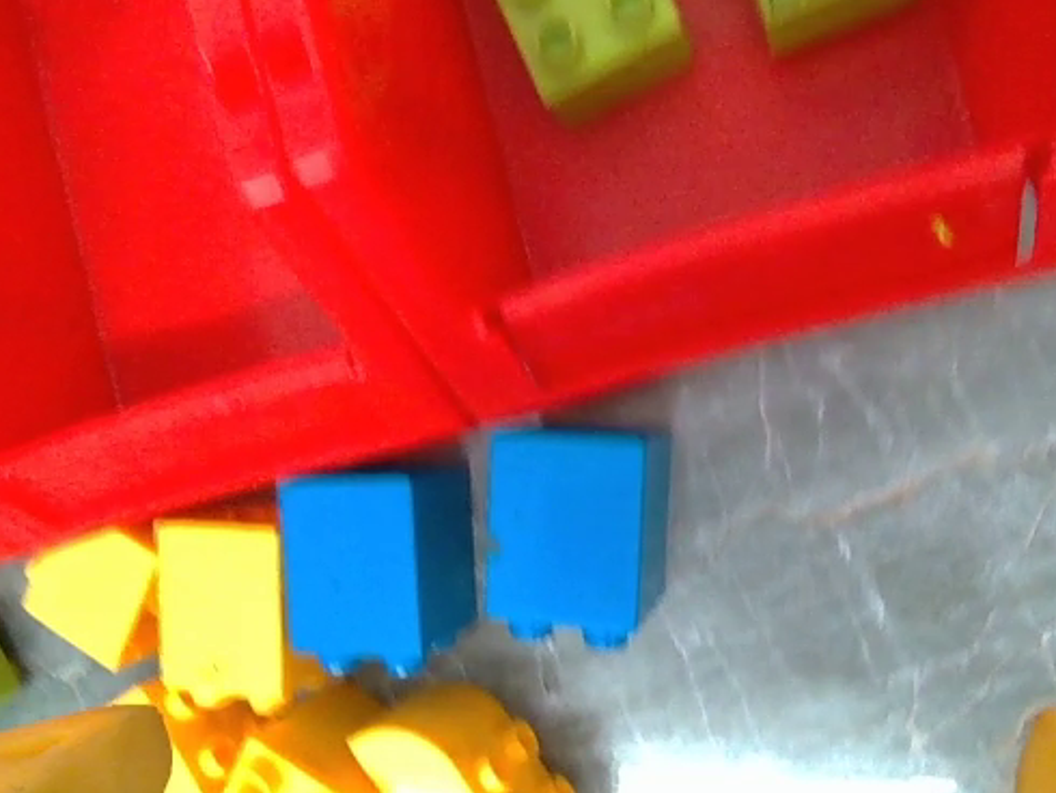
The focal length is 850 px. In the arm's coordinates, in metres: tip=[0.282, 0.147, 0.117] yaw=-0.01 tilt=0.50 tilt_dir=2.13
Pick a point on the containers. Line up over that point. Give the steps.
Containers: pixel (759, 270)
Going straight down, the gripper lands at: (724, 575)
Gap right in the picture ≈ 0.012 m
Gap up in the picture ≈ 0.061 m
Picture right, in the arm's axes = (cos(yaw), sin(yaw)) = (cos(-0.01), sin(-0.01)) = (1.000, -0.010)
Picture up, in the arm's axes = (-sin(yaw), cos(yaw)) = (0.010, 1.000)
Move = gap right × picture right + gap up × picture up = 0.012 × (1.000, -0.010) + 0.061 × (0.010, 1.000) = (0.013, 0.061) m
Target = tip + move = (0.282, 0.147) + (0.013, 0.061) = (0.295, 0.208) m
Length of the move = √(0.013² + 0.061²) = 0.062 m
Already lined up (within 0.02 m)? 0.062 ≥ 0.02, so no
